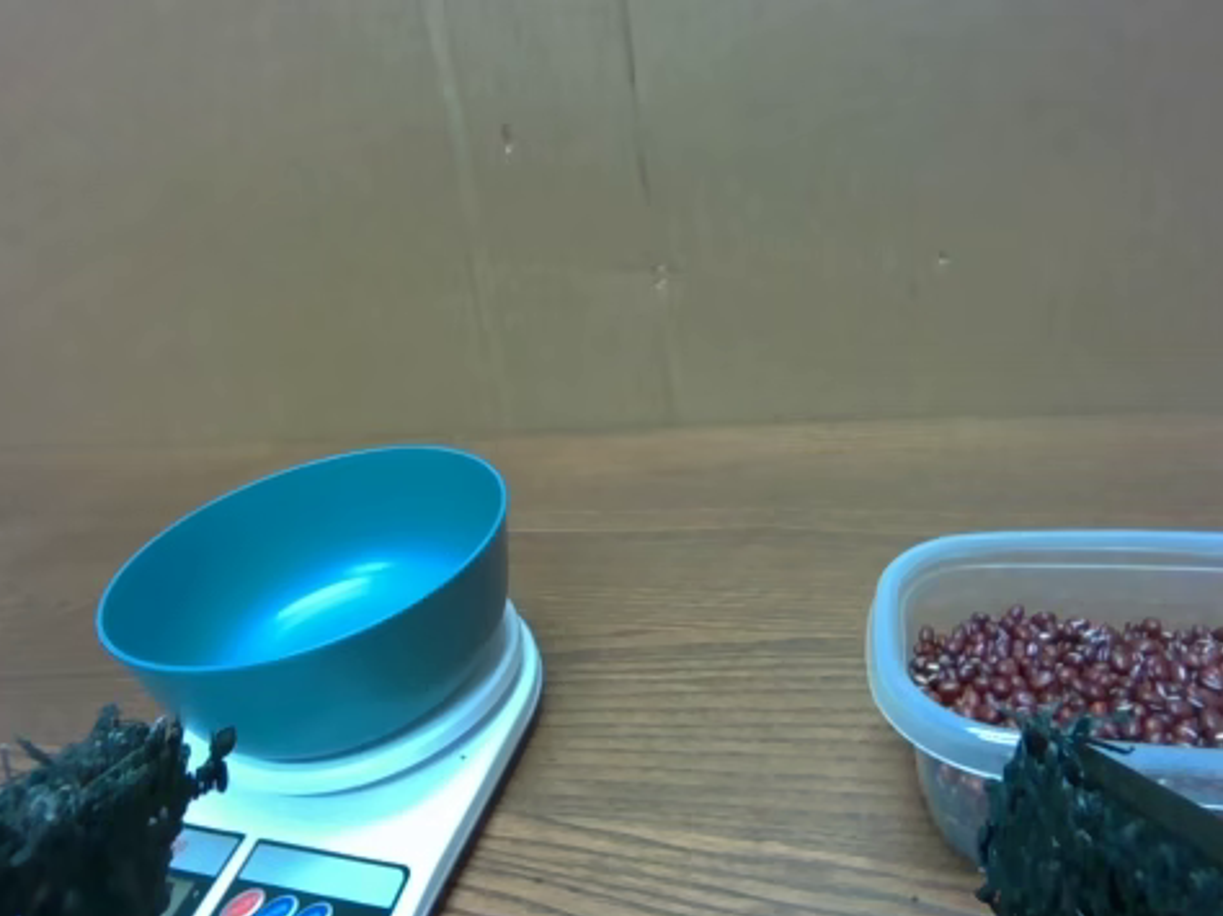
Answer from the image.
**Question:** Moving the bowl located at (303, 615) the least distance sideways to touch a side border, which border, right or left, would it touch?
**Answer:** left

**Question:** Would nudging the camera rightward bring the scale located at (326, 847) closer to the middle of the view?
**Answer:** no

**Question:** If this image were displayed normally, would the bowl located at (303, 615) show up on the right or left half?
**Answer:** left

